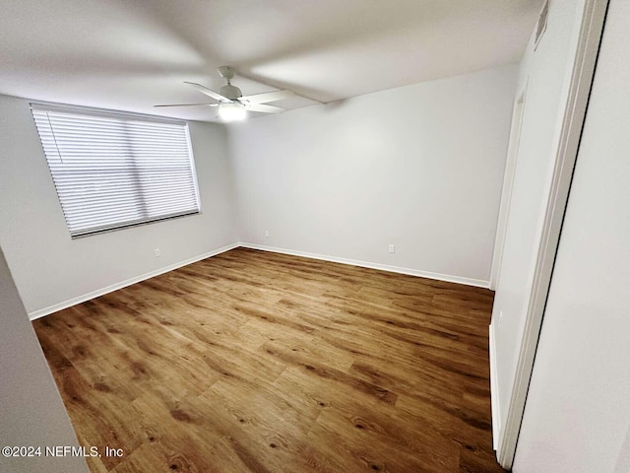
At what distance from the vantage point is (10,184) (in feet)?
8.30

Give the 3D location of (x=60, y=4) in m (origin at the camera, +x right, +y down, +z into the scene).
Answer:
(-1.24, -1.13, 1.19)

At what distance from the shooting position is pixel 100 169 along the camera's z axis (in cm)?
319

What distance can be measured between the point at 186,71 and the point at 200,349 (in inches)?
94.0

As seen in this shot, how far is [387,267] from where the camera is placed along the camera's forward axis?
3.56 metres

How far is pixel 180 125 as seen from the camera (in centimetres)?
399

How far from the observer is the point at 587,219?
2.20ft

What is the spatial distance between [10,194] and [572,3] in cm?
439

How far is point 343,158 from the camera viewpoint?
3.52 m

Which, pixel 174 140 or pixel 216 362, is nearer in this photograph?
pixel 216 362

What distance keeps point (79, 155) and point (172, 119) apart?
1.36 metres

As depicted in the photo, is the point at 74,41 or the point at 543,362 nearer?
the point at 543,362

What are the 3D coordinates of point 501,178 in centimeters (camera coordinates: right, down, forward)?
(198, -61, 261)

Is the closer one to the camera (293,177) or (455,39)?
(455,39)

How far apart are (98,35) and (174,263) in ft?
10.7

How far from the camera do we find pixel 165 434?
4.74 ft

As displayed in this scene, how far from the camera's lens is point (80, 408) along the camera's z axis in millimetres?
1623

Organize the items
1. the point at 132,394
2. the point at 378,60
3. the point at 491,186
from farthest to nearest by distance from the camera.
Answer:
the point at 491,186 > the point at 378,60 > the point at 132,394

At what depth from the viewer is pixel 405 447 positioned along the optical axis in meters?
1.32

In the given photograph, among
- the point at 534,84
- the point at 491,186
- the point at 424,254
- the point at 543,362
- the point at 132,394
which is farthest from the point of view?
the point at 424,254

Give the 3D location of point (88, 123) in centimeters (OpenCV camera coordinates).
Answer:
(-281, -140, 304)

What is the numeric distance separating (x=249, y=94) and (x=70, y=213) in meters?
2.60

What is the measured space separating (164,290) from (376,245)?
2990mm
